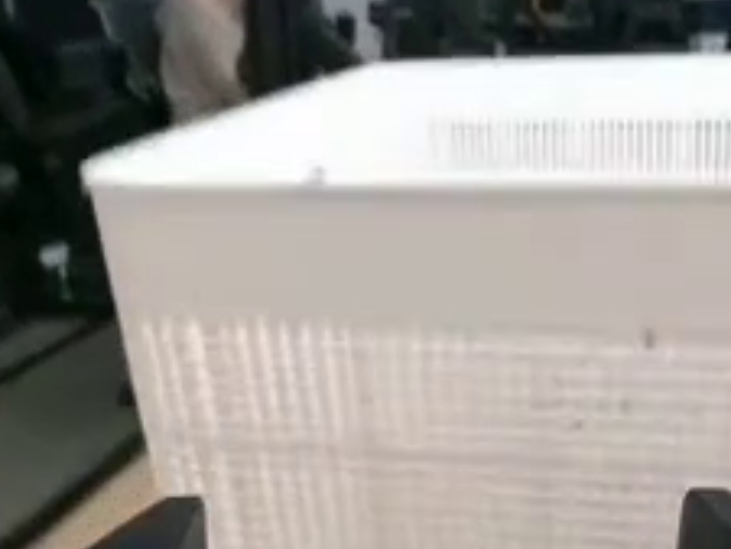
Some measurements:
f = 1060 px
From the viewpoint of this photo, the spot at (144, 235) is 0.18 metres away.
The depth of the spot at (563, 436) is 0.18 metres.
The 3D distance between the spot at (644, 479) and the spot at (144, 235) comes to 0.10 metres.
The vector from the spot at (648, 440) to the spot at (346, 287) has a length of 0.06 metres.
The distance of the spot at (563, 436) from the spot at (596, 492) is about 0.01 metres.
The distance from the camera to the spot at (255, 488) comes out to 0.20 metres.
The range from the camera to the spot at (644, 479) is 0.18 metres.
